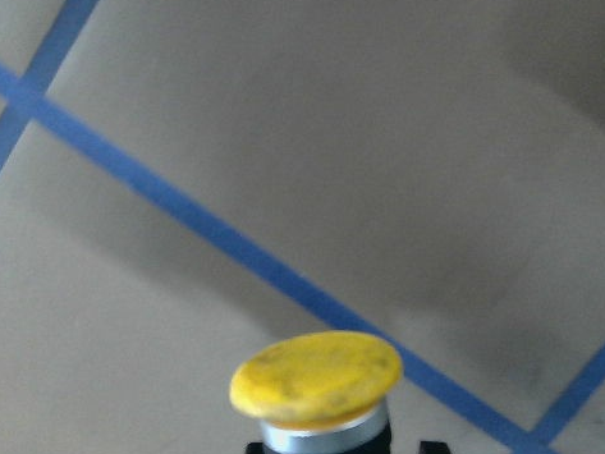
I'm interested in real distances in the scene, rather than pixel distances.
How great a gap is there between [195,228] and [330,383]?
0.100 metres

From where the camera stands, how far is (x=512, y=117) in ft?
0.688

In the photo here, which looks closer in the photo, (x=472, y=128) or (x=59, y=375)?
(x=472, y=128)

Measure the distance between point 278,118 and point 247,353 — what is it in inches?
3.51

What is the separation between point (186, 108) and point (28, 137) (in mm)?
60

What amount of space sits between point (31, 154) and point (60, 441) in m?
0.114

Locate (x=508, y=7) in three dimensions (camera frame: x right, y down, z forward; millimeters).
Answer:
(70, -75, 205)

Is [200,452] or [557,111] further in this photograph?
[200,452]

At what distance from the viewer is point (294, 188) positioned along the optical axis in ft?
0.712

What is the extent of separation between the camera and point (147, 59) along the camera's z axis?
0.214 meters

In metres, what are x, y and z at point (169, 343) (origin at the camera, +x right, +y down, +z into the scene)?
(-0.051, 0.045, 0.226)

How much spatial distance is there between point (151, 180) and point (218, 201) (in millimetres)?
25

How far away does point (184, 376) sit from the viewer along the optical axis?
228mm

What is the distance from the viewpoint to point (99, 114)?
218 millimetres

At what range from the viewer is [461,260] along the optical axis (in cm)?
21.7

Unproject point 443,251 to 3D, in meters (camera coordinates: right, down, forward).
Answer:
(0.052, 0.009, 0.217)

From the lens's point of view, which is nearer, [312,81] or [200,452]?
[312,81]

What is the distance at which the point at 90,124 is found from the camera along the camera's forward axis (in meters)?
0.219

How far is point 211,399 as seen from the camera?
229 mm

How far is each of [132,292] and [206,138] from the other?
65 mm

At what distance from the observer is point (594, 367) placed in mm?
220
